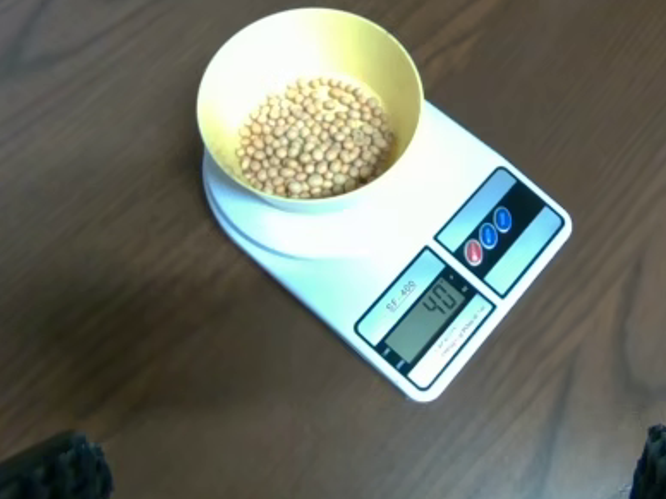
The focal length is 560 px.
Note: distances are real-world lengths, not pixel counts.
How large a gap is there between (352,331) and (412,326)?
0.114 ft

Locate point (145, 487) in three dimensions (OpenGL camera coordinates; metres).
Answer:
(-0.104, -0.133, -0.311)

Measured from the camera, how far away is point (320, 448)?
0.31 meters

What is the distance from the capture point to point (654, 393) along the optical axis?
1.025 ft

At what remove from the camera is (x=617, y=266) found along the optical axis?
1.122 feet

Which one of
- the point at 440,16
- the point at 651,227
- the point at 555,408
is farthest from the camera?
the point at 440,16

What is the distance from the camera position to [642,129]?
376 mm

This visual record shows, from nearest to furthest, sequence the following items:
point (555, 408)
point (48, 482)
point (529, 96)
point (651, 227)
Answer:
1. point (48, 482)
2. point (555, 408)
3. point (651, 227)
4. point (529, 96)

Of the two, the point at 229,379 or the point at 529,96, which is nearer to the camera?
the point at 229,379

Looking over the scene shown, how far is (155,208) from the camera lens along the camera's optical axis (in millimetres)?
374

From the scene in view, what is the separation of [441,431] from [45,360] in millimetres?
238

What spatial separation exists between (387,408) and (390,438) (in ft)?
0.05

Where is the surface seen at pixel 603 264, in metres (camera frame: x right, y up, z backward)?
(0.173, -0.010, -0.343)

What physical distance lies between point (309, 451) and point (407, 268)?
0.12m

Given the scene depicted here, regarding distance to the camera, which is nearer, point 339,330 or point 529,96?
point 339,330

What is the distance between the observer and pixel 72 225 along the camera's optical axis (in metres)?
0.37

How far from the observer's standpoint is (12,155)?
1.294 ft

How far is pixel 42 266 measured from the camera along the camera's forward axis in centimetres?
36.4

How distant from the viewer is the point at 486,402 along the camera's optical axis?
31.7cm

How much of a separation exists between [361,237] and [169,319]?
0.13 metres

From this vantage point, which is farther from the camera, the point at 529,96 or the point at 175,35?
the point at 175,35

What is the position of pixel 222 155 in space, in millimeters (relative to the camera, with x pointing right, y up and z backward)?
(-59, 50, -307)

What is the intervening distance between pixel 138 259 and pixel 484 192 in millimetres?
222
